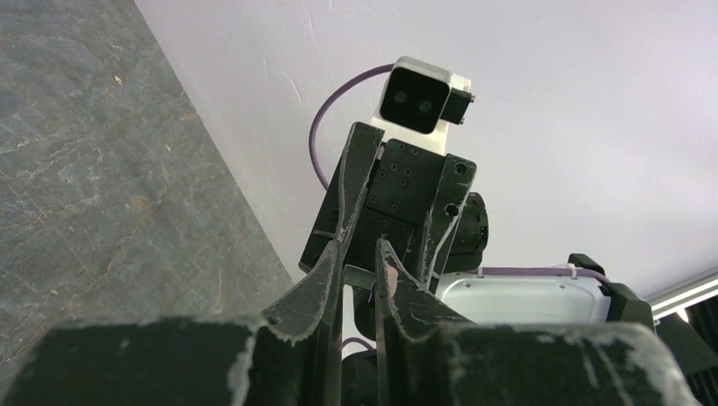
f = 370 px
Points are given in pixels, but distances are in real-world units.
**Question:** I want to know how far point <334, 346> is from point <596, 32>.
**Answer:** That's roughly 0.719 meters.

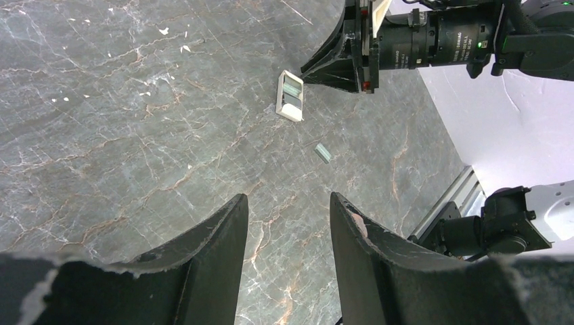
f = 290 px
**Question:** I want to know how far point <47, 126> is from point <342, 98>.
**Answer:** That's roughly 0.361 meters.

